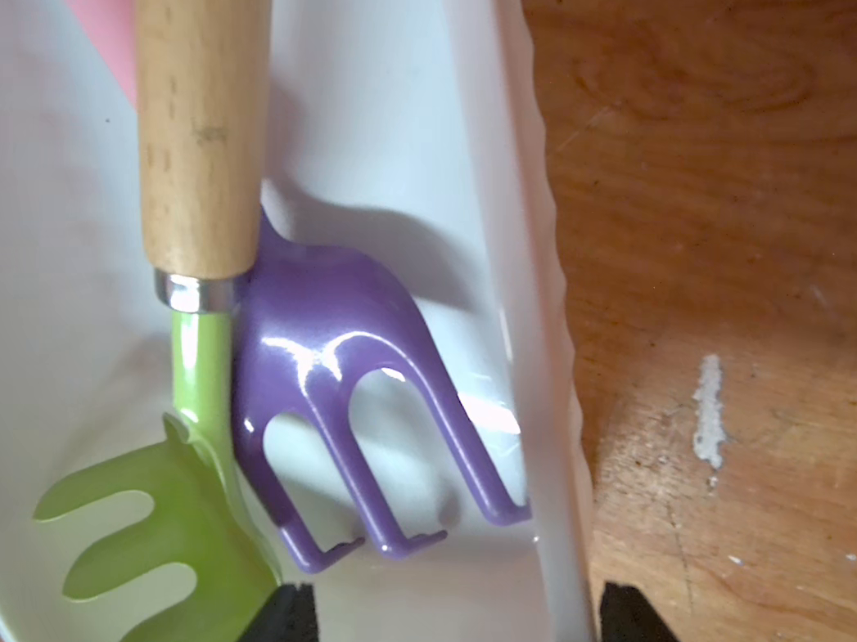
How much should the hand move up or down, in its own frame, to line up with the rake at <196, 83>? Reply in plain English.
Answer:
3.1 inches up relative to the gripper axis.
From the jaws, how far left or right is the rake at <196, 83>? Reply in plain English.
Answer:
2.0 inches left, more or less.
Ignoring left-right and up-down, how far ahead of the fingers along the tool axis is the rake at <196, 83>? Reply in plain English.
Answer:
Around 1.7 inches forward.
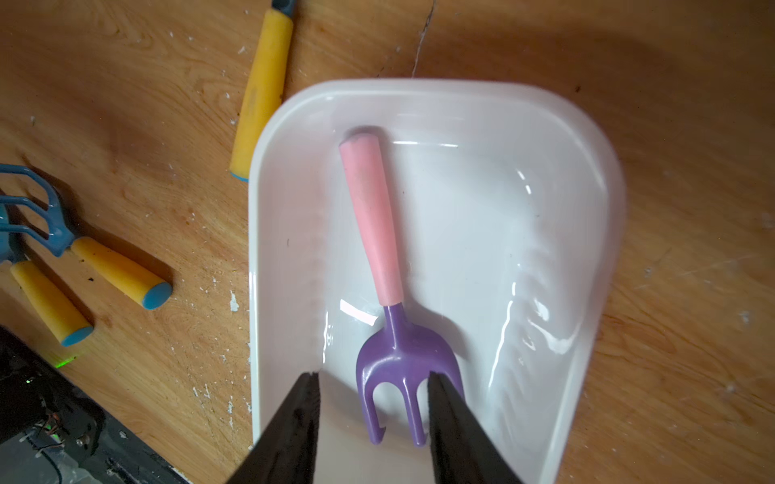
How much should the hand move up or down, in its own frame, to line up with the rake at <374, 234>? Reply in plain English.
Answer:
0.5 inches up relative to the gripper axis.
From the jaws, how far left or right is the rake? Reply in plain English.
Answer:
0.2 inches left, more or less.
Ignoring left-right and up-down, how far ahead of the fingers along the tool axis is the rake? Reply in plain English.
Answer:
Around 3.5 inches forward.
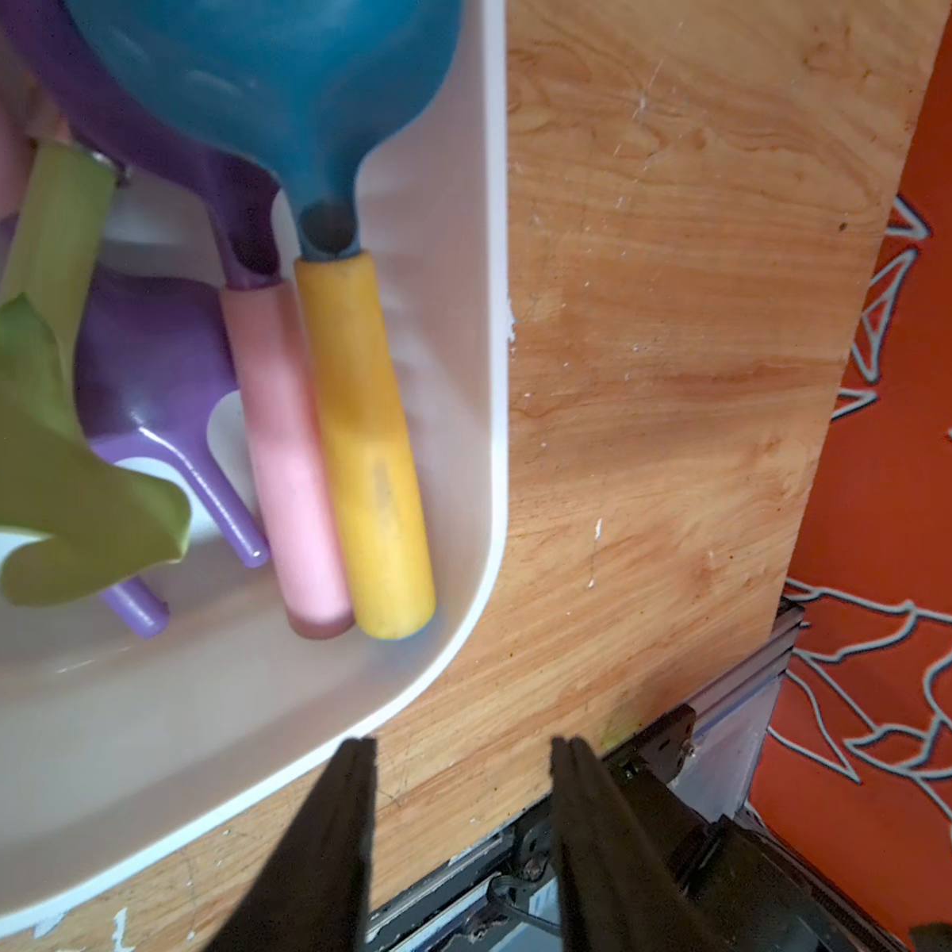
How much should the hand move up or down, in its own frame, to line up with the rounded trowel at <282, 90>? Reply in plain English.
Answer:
4.0 inches up relative to the gripper axis.
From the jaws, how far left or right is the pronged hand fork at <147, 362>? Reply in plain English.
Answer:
2.8 inches left, more or less.
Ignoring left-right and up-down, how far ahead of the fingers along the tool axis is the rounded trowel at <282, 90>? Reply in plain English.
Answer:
Around 2.0 inches forward.
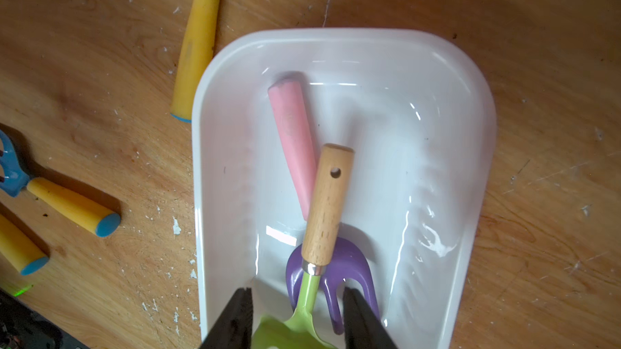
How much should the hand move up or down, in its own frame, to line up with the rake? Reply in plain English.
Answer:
0.1 inches up relative to the gripper axis.
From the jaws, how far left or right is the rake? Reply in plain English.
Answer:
0.6 inches right, more or less.
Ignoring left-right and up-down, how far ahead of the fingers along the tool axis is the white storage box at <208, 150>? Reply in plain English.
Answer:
Around 3.3 inches forward.
